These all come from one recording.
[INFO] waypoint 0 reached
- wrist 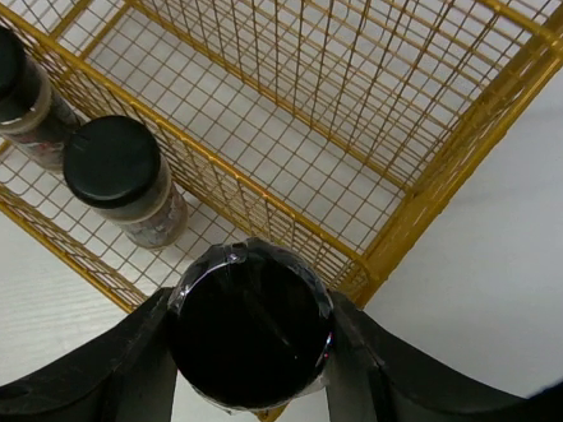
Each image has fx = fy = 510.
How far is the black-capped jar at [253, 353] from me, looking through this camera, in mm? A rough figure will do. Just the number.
119
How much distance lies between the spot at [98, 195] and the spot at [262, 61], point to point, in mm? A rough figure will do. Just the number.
196
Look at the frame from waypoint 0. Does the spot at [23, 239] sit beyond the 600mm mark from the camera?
no
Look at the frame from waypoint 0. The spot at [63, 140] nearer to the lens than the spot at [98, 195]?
no
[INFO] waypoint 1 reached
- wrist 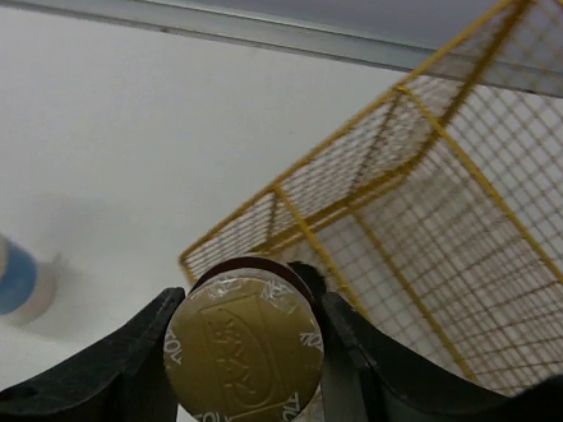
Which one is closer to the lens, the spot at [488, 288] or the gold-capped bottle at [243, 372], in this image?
gold-capped bottle at [243, 372]
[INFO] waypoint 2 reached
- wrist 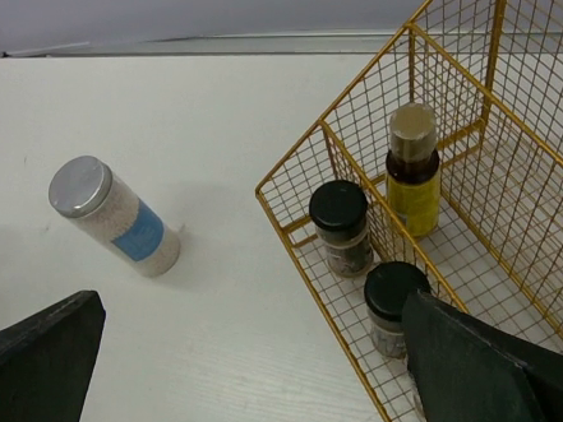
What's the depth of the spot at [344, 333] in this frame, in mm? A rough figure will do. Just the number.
454
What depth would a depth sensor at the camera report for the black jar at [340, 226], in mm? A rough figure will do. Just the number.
349
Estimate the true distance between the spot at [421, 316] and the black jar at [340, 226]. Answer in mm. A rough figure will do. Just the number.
217
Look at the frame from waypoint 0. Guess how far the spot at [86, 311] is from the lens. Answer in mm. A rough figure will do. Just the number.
327
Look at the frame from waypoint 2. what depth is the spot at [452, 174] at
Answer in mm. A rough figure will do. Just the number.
497
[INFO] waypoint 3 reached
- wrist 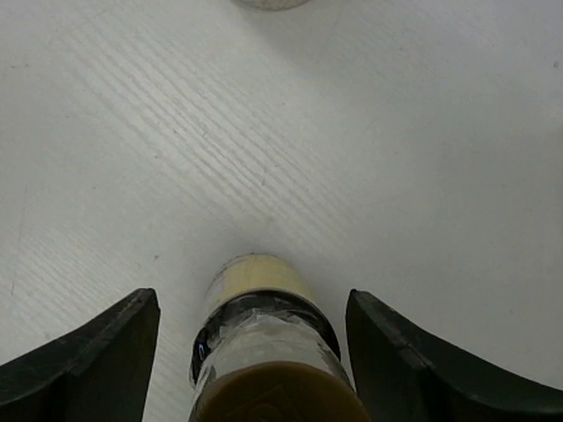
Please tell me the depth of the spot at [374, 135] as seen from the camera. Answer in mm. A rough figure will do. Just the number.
231
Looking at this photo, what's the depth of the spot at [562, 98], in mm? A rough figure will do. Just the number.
239
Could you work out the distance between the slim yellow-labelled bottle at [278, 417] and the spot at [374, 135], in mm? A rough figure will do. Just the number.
176
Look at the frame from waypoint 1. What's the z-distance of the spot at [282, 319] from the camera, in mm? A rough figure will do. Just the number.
86
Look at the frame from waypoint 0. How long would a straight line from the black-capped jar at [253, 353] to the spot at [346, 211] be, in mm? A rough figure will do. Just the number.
230
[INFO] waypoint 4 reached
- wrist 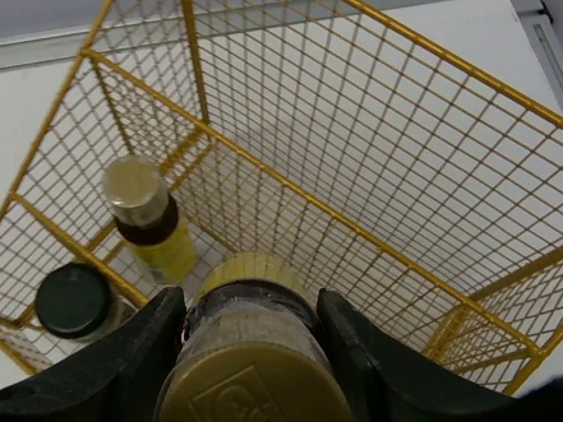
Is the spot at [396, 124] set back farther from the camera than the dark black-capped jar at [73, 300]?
yes
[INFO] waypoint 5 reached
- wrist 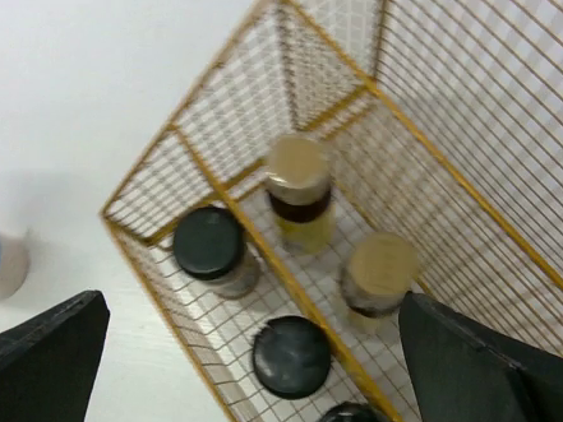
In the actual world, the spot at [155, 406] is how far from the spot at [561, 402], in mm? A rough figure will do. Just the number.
363
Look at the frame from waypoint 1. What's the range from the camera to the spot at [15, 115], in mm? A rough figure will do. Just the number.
479
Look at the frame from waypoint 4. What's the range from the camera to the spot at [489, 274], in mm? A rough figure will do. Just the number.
421
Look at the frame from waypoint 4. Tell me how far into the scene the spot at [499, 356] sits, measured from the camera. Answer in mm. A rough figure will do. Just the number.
236
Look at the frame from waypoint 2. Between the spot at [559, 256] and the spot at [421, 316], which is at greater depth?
spot at [559, 256]
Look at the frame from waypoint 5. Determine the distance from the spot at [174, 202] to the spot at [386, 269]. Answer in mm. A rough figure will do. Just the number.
263
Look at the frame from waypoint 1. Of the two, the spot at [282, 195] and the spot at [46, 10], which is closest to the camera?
spot at [282, 195]
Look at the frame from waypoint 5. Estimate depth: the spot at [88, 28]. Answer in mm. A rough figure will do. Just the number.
496
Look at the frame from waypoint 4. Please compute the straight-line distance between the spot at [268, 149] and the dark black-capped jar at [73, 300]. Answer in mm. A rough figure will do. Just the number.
244
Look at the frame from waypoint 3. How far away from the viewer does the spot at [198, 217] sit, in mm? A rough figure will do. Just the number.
223
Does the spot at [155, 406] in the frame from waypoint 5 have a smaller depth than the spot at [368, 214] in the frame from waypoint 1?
yes
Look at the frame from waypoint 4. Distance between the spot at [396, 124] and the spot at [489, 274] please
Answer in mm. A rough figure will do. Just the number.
156
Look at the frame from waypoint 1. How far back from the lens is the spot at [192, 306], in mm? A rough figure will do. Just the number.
89
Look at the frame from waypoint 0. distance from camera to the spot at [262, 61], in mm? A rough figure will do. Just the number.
357
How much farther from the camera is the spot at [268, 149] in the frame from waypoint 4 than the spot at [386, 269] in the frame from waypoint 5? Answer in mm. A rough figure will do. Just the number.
245
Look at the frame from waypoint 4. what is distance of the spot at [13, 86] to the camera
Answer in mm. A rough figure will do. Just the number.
475
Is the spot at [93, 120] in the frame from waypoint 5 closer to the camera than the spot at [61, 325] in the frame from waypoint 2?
no
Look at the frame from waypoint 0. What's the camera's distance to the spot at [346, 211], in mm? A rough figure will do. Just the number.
341
